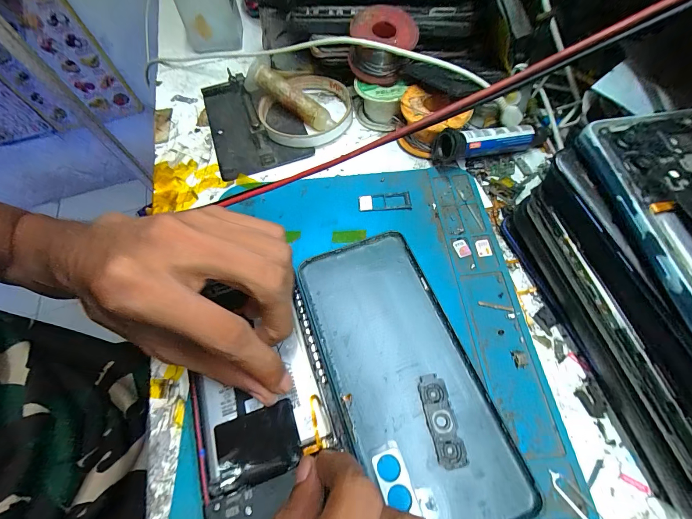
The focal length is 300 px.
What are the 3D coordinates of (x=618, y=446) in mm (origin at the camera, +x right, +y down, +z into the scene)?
(137, 94, 149)

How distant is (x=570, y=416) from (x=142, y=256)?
217 mm

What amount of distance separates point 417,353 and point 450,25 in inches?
10.09

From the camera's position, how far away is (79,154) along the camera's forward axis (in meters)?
1.354

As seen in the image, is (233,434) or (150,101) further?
(150,101)

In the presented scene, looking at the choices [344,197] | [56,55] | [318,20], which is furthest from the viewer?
[56,55]

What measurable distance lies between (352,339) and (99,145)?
5.560 ft

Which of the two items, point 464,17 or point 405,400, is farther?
point 464,17

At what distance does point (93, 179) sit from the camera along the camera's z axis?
1438 mm

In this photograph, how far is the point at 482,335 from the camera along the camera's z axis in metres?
0.176

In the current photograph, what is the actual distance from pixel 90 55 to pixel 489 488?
5.400 ft

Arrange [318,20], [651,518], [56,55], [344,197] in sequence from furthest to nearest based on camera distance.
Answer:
[56,55] > [318,20] > [344,197] > [651,518]

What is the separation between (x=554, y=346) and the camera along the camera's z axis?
0.566ft

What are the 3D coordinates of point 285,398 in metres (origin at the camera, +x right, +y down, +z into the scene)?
(-0.032, 0.073, 0.156)

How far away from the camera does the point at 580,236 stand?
5.71 inches

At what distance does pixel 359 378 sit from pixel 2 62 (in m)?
1.690

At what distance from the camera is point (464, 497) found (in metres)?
0.141

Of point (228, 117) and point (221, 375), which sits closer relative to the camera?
point (221, 375)

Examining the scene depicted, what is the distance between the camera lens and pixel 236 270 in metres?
0.119

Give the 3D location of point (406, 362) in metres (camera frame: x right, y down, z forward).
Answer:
(0.035, 0.059, 0.169)

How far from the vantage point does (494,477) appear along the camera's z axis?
143 mm

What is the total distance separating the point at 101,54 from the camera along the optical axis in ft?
3.635

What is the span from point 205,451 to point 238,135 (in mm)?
240
